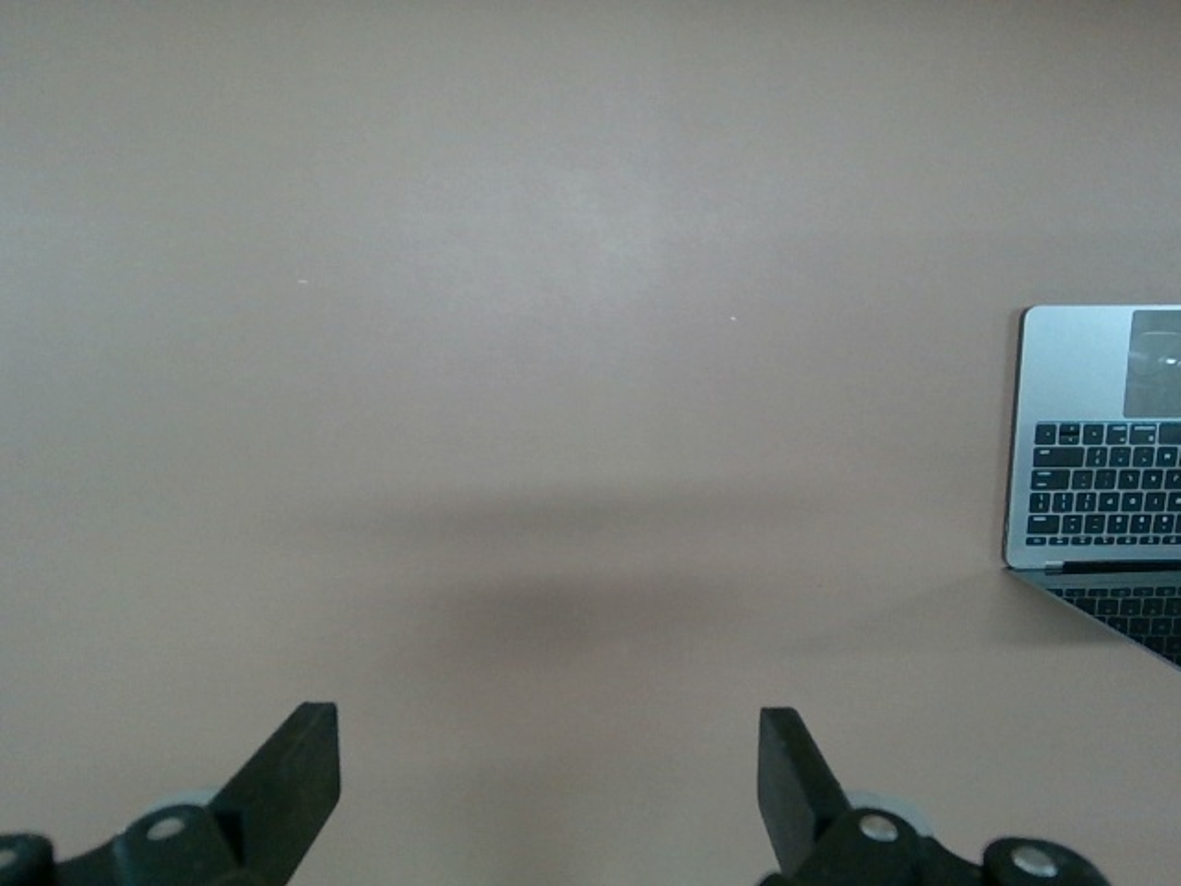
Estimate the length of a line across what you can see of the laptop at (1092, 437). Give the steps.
Actual size ≈ 23.7 cm
Edges: (1092, 307), (1092, 617)
Size in the image = 617 - 307 = 310 px
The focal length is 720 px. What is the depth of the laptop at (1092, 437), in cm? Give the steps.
Depth = focal length · actual size / size in the image = 720 · 23.7 / 310 = 55.0 cm
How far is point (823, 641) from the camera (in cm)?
58.8
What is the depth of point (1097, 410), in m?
0.560
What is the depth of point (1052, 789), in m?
0.612
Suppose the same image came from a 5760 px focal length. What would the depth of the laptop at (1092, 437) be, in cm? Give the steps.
Depth = focal length · actual size / size in the image = 5760 · 23.7 / 310 = 440.4 cm
